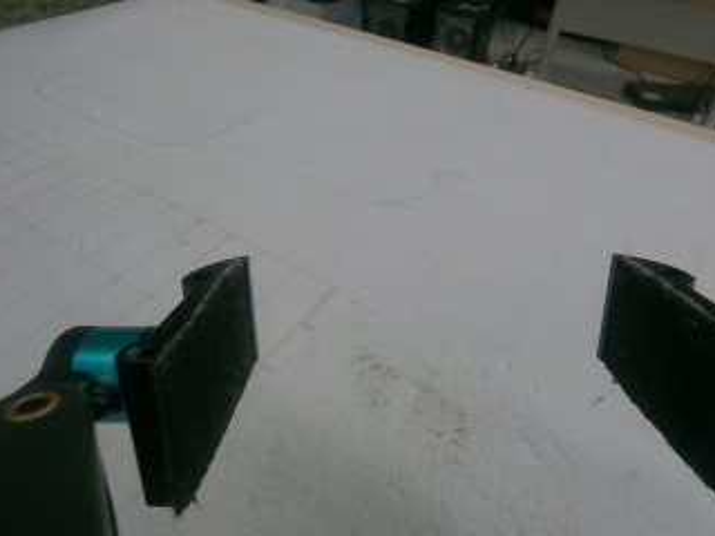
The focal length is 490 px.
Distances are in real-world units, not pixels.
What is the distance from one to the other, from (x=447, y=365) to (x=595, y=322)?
0.229ft

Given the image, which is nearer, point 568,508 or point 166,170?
point 568,508

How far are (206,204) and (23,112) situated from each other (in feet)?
0.515

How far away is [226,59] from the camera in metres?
0.381

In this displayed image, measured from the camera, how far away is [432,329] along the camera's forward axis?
0.633ft

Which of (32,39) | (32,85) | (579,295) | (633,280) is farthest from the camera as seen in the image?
(32,39)

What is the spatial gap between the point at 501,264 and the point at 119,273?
16.7cm

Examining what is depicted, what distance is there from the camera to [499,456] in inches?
6.10

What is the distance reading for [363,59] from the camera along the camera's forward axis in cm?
39.5

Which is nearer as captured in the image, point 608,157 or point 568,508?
point 568,508

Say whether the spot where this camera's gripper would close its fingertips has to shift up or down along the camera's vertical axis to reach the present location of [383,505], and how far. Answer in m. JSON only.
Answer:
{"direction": "down", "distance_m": 0.064}

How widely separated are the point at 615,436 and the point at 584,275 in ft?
0.265

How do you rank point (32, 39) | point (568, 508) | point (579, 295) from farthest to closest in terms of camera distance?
point (32, 39) > point (579, 295) > point (568, 508)

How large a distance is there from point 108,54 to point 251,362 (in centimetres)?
37.0

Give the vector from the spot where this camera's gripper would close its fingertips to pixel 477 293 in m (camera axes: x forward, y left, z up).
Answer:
(0.096, -0.038, -0.005)

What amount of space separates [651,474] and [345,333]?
11.4 cm

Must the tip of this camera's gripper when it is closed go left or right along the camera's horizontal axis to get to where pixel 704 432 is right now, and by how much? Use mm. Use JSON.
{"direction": "right", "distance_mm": 39}

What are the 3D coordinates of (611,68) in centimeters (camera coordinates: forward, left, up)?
(223.4, -120.2, 94.7)

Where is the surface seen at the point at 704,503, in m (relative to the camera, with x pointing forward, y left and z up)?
(0.146, -0.109, -0.074)

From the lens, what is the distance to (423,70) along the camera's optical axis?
38.7 centimetres

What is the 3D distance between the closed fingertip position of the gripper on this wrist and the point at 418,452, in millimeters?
69

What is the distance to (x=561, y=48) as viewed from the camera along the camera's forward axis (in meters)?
2.413

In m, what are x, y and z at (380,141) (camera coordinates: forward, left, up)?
(0.299, -0.015, 0.078)

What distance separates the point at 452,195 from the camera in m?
0.261

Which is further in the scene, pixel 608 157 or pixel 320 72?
pixel 320 72

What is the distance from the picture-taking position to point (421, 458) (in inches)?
6.05

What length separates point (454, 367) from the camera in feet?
0.589
